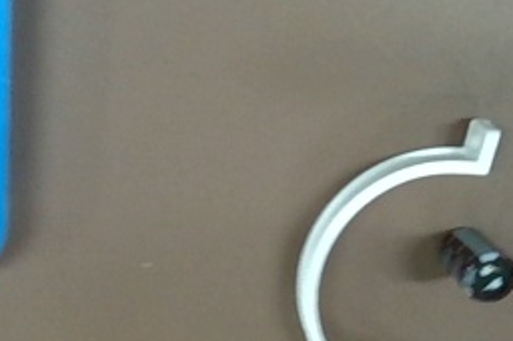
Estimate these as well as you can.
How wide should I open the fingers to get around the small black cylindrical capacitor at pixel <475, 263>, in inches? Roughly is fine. 1 inch
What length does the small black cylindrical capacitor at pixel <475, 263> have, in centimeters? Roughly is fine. 5 centimeters
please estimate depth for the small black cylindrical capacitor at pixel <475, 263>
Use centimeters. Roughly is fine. 42 centimeters
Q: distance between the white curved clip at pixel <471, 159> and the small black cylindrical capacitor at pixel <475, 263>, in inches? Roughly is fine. 2 inches
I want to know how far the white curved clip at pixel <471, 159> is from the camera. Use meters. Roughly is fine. 0.42 meters
